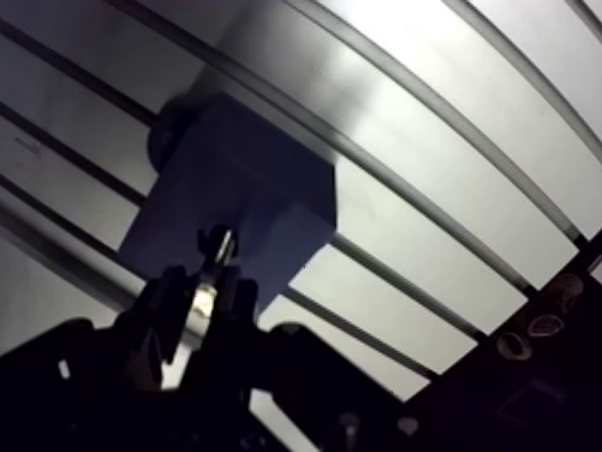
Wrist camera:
Please tell me the depth of the point at (x=144, y=362) as seen from the camera. Give it in inches. Just the number.
=> 4.7
Tell me the distance from the viewpoint to the point at (x=131, y=248). Give it in inches. Just the number.
=> 8.0
So is the point at (x=537, y=230) further from the camera than 6in, would you say? Return a boolean.
=> true
How far off is the point at (x=114, y=172) from the point at (x=298, y=230) in inches? Just the number.
=> 5.3
Which has the larger depth value, the point at (x=298, y=230) or the point at (x=186, y=302)?
=> point at (x=298, y=230)
The point at (x=114, y=172) is how far from the camera in inches? Just the number.
=> 10.3
